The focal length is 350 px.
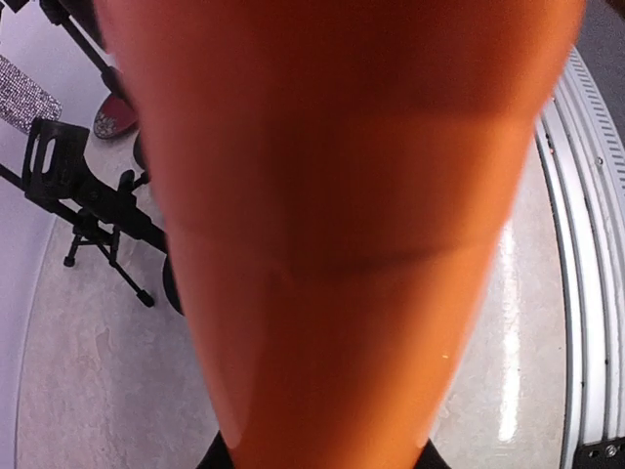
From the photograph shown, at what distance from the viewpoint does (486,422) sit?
9.63 inches

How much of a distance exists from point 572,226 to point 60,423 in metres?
0.669

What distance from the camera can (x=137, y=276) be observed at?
38.5 centimetres

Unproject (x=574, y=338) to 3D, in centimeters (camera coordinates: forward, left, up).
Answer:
(24.9, -24.5, -9.7)

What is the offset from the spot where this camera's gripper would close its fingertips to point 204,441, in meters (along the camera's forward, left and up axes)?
(0.198, 0.111, -0.156)

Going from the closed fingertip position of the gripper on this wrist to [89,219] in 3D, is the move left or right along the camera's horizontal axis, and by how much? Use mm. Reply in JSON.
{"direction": "left", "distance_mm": 264}

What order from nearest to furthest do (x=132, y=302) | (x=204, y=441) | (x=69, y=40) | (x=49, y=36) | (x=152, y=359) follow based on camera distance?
(x=204, y=441)
(x=152, y=359)
(x=132, y=302)
(x=49, y=36)
(x=69, y=40)

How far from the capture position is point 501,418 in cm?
24.2

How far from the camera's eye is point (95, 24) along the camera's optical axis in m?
0.255

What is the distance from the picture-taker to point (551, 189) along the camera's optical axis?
308mm

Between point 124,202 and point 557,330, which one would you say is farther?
point 557,330

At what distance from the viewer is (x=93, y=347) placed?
362 millimetres

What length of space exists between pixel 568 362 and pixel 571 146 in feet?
0.812

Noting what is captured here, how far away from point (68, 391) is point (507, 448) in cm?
51.0

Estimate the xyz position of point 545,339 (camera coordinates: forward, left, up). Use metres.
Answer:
(0.258, -0.213, -0.096)

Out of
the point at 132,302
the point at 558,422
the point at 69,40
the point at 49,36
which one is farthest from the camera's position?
the point at 69,40

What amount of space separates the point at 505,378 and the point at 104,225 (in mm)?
517

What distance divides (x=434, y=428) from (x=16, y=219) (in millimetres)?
635

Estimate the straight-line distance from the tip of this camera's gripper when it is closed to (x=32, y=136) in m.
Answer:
0.214

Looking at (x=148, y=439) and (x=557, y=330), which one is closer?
(x=557, y=330)

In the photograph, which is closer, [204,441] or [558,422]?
[558,422]

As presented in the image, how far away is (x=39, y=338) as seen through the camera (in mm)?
389

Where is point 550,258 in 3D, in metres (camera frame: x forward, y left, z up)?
(0.284, -0.232, -0.023)

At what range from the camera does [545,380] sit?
9.60 inches

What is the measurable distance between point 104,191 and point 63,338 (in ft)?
1.036

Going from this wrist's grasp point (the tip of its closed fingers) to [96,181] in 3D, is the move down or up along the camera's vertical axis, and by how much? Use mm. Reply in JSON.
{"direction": "up", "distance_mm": 87}

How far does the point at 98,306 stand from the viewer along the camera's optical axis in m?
0.383
